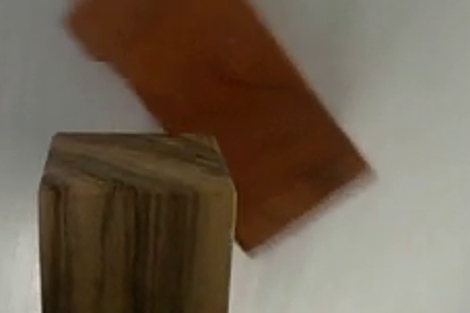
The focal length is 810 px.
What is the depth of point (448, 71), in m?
0.177
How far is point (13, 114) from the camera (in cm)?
17.9
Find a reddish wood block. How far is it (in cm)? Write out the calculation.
Pixel: (168, 19)
Opposite edges: (160, 122), (275, 42)
Apparent size = √((275 - 160)² + (122 - 42)²) = 140 px
Actual size ≈ 2.8 cm
Distance from the camera = focal length · actual size / apparent size = 810 · 2.8 / 140 = 16.2 cm
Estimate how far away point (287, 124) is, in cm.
16.2
